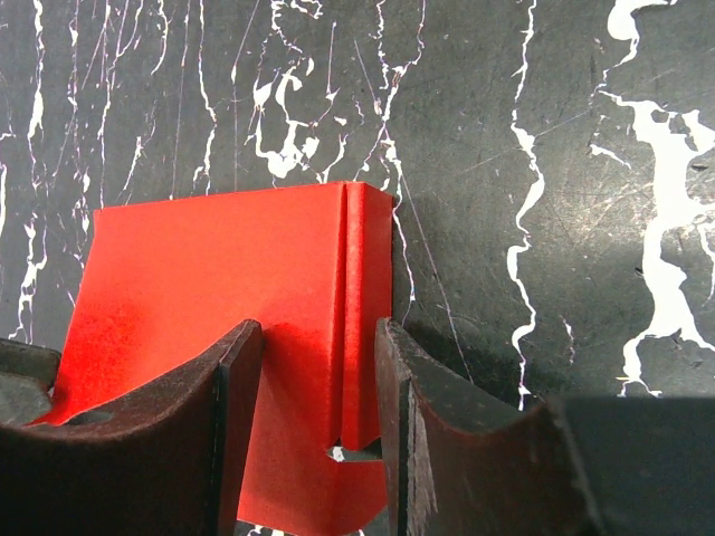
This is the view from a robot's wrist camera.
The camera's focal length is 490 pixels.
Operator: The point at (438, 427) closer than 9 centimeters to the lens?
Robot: Yes.
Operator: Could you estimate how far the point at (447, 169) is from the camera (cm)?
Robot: 15.7 centimeters.
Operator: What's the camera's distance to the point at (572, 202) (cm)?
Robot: 13.9 centimeters.
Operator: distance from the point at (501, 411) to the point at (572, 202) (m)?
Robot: 0.083 meters.
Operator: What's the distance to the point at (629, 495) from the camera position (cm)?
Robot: 3.0 centimeters.
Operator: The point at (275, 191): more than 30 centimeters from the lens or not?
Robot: No.
